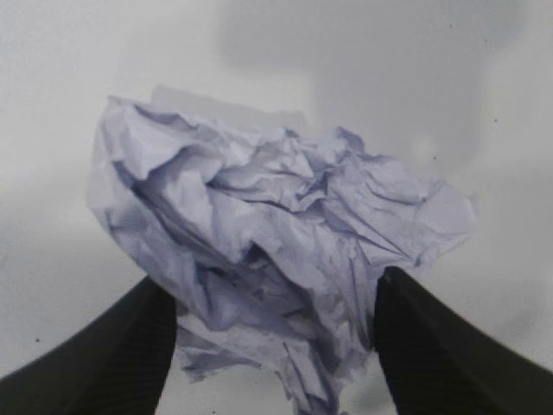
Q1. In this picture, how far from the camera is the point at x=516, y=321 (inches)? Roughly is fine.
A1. Somewhere near 7in.

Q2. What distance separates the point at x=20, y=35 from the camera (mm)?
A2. Depth: 112mm.

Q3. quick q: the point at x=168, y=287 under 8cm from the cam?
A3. No.

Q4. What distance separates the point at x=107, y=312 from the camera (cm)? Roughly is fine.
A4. Approximately 9cm.

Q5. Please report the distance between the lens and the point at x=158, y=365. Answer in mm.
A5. About 101mm.

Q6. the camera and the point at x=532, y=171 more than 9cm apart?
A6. Yes.

